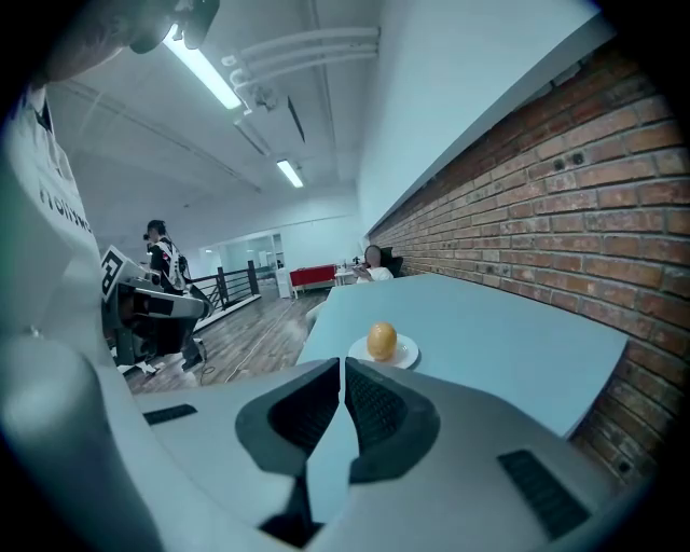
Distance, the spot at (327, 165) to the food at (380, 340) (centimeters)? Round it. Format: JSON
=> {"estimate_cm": 409}
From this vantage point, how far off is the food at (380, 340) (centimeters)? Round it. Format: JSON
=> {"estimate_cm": 30}
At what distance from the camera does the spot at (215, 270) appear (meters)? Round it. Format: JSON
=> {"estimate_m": 4.71}
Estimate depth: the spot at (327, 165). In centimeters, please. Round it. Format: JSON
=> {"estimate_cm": 332}
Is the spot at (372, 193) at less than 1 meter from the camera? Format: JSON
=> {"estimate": false}
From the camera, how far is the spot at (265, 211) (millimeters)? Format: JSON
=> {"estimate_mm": 4358}
